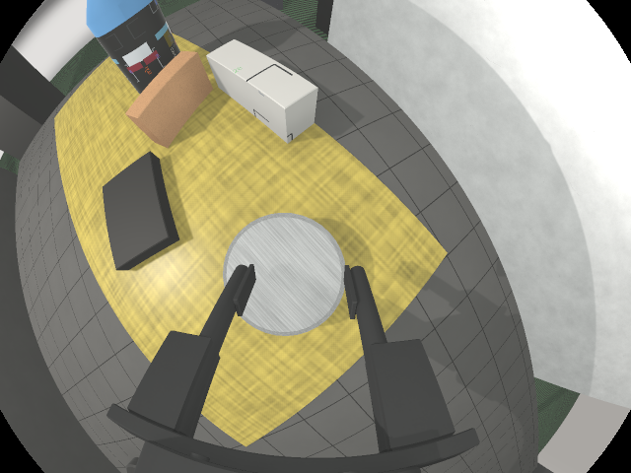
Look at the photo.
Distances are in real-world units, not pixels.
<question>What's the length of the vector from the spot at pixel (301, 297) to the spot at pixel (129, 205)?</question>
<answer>17.5cm</answer>
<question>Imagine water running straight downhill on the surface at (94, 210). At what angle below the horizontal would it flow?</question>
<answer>0 deg</answer>
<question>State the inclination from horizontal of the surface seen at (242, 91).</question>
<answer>90 deg</answer>
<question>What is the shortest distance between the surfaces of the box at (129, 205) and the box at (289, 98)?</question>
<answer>9.9cm</answer>
